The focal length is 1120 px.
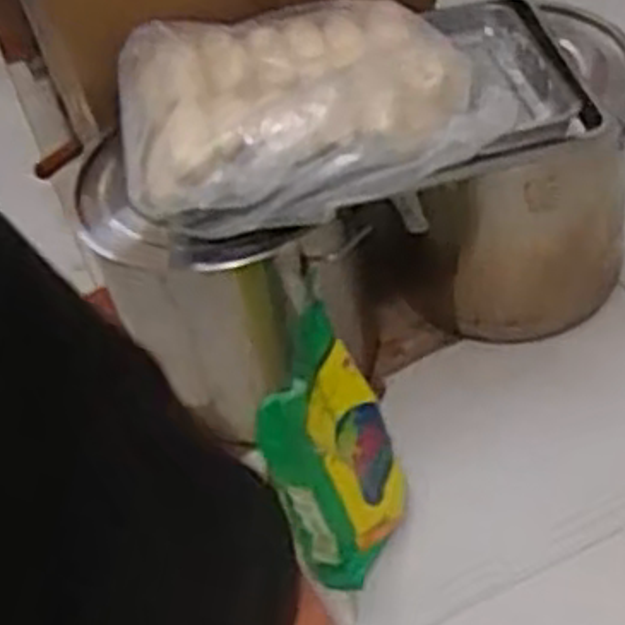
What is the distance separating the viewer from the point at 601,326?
1.81 metres

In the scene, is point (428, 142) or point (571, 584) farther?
point (571, 584)

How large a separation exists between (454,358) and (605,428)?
25.5 centimetres

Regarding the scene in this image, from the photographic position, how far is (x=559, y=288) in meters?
1.69

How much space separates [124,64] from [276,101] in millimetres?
233

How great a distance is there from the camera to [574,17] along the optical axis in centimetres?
164.8

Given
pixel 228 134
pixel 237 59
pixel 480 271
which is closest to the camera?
pixel 228 134

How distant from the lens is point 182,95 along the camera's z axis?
146.8cm

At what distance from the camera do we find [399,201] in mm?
1419

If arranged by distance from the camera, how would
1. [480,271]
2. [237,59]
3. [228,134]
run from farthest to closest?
[480,271] > [237,59] > [228,134]

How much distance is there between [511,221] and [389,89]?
31.2 cm

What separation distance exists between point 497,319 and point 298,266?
1.354ft

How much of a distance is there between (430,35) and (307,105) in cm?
31.4

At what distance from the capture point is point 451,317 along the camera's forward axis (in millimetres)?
1771

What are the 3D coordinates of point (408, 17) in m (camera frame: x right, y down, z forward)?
(0.135, -0.415, 1.554)

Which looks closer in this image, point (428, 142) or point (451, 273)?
point (428, 142)

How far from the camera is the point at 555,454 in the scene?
1.70 meters

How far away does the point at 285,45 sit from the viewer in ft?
4.95

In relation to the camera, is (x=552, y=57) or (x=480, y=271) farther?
(x=480, y=271)

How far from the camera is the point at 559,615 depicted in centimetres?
148.8

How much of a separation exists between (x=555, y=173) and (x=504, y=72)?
0.604ft

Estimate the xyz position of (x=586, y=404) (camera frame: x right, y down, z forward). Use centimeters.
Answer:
(42.3, 14.3, 172.0)

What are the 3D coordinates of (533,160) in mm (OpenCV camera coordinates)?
(286, -197, 1428)
